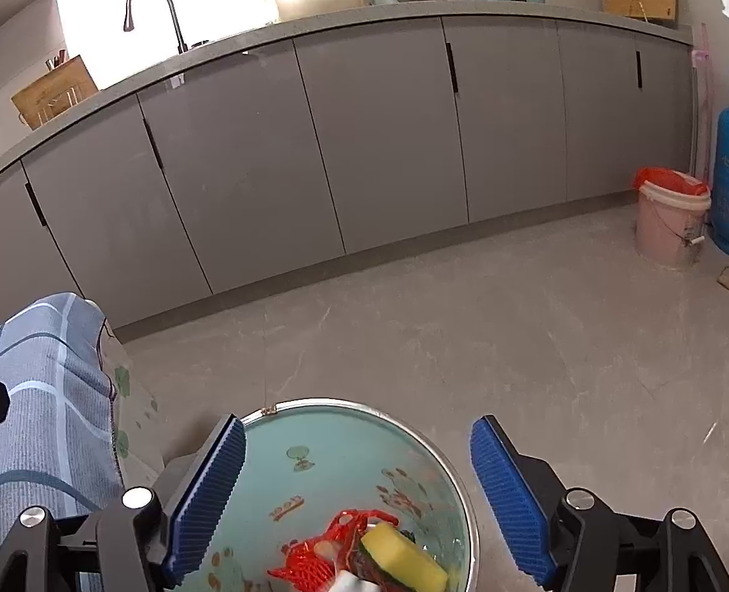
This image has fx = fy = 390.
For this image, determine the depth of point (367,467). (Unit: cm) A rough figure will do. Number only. 31
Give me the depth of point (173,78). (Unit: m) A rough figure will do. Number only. 0.81
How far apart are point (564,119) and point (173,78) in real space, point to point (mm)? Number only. 1180
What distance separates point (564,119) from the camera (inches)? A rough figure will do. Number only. 43
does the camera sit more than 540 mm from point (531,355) Yep
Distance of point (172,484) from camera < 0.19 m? Yep
